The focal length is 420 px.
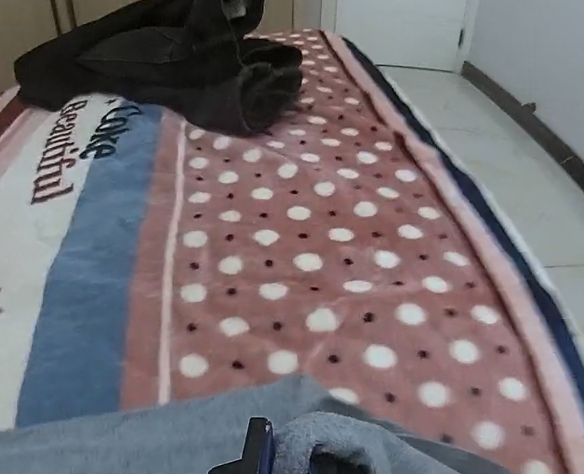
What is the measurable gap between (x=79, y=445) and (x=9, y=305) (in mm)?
161

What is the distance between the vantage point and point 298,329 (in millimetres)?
275

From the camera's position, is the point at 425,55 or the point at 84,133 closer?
the point at 84,133

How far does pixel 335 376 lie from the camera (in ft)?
0.815

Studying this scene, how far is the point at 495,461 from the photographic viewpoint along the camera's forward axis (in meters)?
0.201

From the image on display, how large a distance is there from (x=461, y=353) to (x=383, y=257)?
0.100 meters

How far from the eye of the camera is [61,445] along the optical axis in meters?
0.199

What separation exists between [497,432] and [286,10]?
5.418 ft

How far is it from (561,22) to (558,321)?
72.10 inches

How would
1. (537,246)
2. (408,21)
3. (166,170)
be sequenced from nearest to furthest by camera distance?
(166,170)
(537,246)
(408,21)

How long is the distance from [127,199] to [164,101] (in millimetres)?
208

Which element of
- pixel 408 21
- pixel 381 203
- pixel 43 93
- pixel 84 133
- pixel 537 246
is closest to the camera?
pixel 381 203

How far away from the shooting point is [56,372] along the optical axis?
0.810 feet

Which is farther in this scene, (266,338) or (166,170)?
(166,170)

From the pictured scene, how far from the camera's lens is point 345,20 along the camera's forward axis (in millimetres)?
2096

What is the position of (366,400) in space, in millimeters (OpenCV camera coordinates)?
(45, 97, 235)

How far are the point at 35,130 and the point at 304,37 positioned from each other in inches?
20.37

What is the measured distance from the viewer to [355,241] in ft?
1.119

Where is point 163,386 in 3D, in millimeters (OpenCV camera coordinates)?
(-81, 91, 242)

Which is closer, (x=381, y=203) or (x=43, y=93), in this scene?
(x=381, y=203)

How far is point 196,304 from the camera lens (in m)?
0.292

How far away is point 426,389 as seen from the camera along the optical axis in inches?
9.44

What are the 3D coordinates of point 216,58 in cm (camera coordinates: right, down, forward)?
(-8.8, -22.0, 47.2)
